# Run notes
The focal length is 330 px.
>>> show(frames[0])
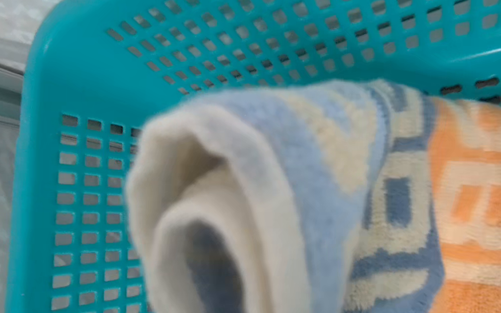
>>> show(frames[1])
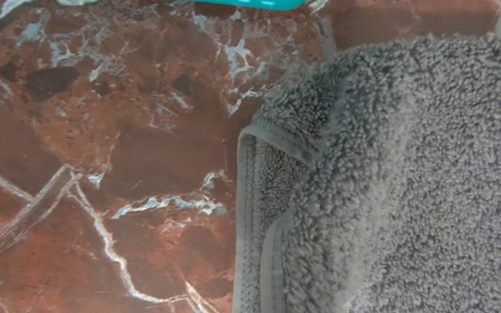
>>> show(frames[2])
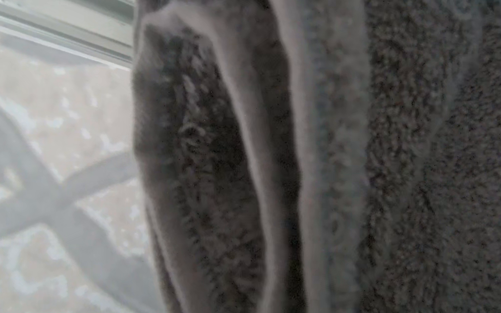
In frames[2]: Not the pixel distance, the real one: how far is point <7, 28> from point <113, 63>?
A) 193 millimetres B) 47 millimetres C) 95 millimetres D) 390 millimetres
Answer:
B
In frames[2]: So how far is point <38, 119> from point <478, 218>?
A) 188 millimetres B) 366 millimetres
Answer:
A
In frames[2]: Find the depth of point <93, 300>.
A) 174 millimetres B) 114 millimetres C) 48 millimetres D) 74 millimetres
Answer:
A
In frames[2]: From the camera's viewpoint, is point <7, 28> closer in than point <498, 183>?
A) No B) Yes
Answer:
A
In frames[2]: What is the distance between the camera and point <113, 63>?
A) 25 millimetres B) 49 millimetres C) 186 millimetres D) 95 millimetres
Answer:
C
